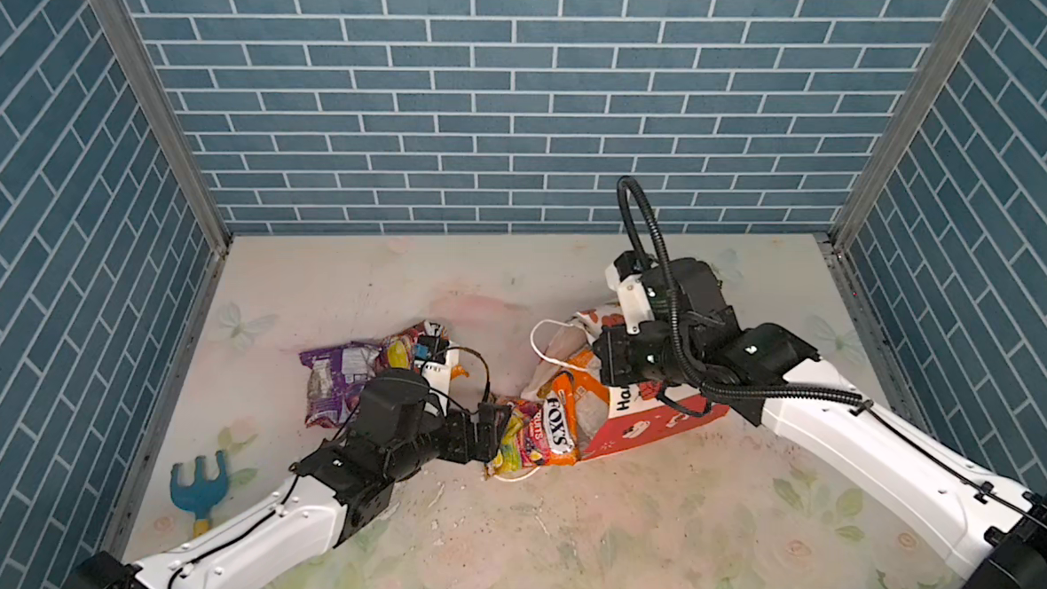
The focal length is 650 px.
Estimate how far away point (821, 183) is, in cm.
119.7
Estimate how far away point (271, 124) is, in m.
1.102
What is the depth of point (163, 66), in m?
1.016
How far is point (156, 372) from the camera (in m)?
1.076
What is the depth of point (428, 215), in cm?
125.8
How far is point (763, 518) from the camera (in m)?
0.902
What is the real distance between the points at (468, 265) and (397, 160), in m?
0.233
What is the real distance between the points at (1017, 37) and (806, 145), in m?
0.321
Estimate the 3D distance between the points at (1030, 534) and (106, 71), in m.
1.180
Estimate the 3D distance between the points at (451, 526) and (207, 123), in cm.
77.3
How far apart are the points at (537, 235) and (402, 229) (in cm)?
26.3
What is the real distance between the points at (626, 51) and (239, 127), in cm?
65.0
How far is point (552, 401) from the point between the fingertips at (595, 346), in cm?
15.4
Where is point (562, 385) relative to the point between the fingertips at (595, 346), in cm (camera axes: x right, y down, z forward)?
-2.9, 6.9, 14.3
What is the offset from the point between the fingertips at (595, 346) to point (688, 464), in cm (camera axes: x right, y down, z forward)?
15.3, 18.2, 12.7
